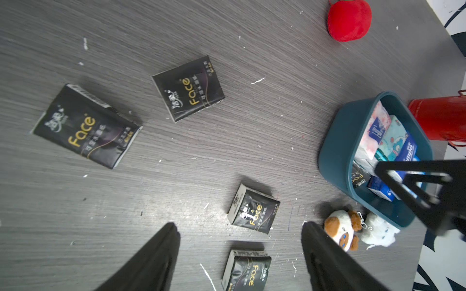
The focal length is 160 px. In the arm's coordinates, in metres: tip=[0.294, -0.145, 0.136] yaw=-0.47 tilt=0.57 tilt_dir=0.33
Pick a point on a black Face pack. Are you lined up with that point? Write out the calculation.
Black Face pack: pixel (80, 122)
Going straight down, the gripper lands at: (197, 176)
Gap right in the picture: about -0.102 m
Gap up in the picture: about 0.062 m
Picture right, in the arm's axes = (cos(yaw), sin(yaw)) = (cos(-0.47), sin(-0.47)) = (0.892, -0.453)
Picture up, in the arm's axes = (-sin(yaw), cos(yaw)) = (0.453, 0.892)
Move = gap right * picture right + gap up * picture up = -0.102 * (0.892, -0.453) + 0.062 * (0.453, 0.892) = (-0.063, 0.102) m
Goal = tip + move = (0.294, -0.145) + (-0.063, 0.102) = (0.231, -0.043) m
Length of the move = sqrt((-0.063)^2 + 0.102^2) = 0.120 m
Lined up (within 0.02 m)? 0.120 >= 0.02, so no
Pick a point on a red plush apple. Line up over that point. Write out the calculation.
Red plush apple: pixel (350, 13)
Going straight down, the gripper lands at: (197, 176)
Gap right in the picture: about 0.218 m
Gap up in the picture: about 0.214 m
Picture right, in the arm's axes = (cos(yaw), sin(yaw)) = (cos(-0.47), sin(-0.47)) = (0.892, -0.453)
Picture up, in the arm's axes = (-sin(yaw), cos(yaw)) = (0.453, 0.892)
Move = gap right * picture right + gap up * picture up = 0.218 * (0.892, -0.453) + 0.214 * (0.453, 0.892) = (0.291, 0.092) m
Goal = tip + move = (0.294, -0.145) + (0.291, 0.092) = (0.585, -0.053) m
Length of the move = sqrt(0.291^2 + 0.092^2) = 0.305 m
Lined up already (within 0.02 m)? 0.305 >= 0.02, so no
